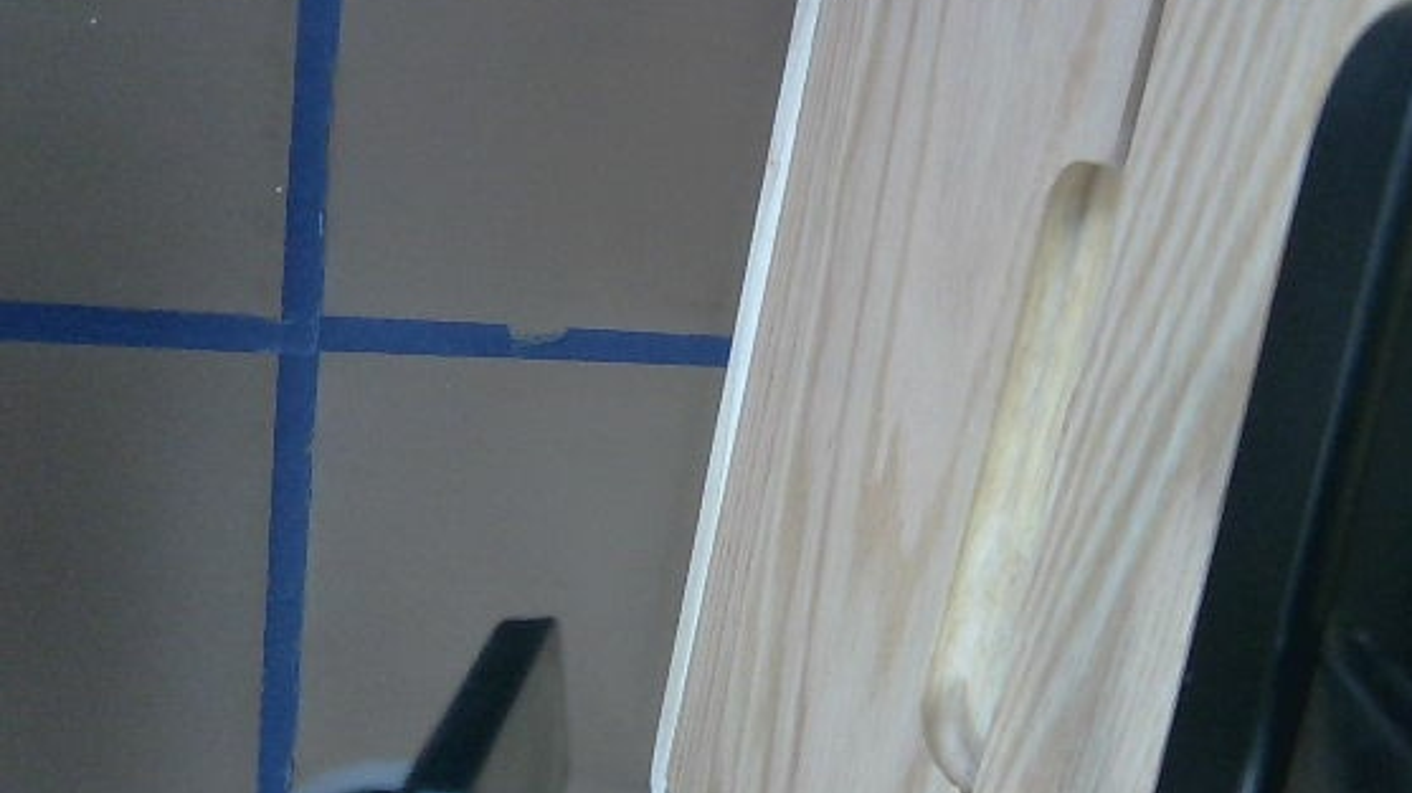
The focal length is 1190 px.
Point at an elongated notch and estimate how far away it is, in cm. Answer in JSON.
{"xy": [1015, 520], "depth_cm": 22.6}
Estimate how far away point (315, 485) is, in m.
0.32
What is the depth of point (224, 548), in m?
0.32
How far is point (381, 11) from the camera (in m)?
0.30
